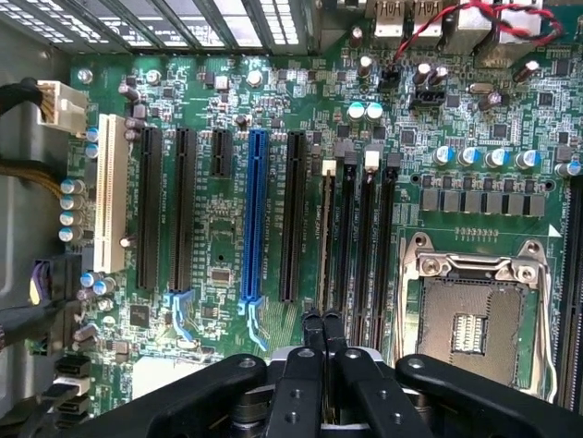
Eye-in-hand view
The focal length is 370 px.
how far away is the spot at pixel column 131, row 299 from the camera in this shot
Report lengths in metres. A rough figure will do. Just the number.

0.21

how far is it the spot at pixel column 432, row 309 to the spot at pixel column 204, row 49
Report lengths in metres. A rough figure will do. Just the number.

0.18

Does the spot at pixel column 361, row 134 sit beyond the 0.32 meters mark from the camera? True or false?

False.

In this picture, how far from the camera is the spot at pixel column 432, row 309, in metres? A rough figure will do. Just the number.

0.19

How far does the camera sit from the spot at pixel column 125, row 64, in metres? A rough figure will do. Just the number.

0.21

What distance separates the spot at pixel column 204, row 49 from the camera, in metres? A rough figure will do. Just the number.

0.20

